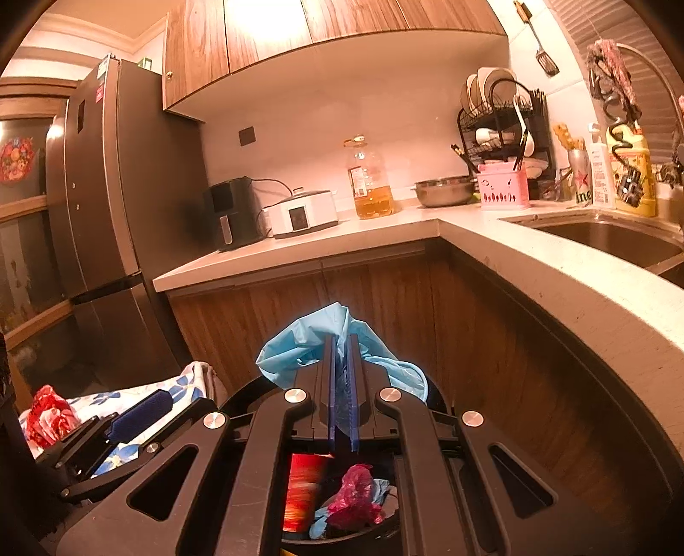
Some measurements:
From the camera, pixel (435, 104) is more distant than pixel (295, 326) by 88.6 centimetres.
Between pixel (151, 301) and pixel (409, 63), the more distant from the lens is pixel (409, 63).
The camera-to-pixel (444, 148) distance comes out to 109.4 centimetres.
